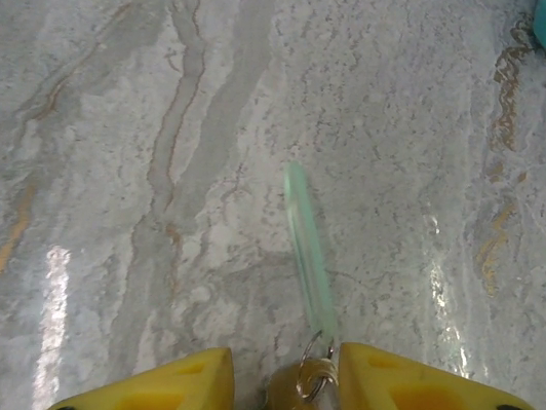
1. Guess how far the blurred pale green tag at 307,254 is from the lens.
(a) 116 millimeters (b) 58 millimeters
(a)
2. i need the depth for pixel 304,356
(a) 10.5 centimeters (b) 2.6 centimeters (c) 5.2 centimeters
(a)
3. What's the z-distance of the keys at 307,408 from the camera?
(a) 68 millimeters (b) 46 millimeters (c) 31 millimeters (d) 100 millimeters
(d)
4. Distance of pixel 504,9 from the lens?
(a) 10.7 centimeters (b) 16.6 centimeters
(b)
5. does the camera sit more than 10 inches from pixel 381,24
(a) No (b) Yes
(a)
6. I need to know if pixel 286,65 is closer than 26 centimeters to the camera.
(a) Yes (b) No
(a)
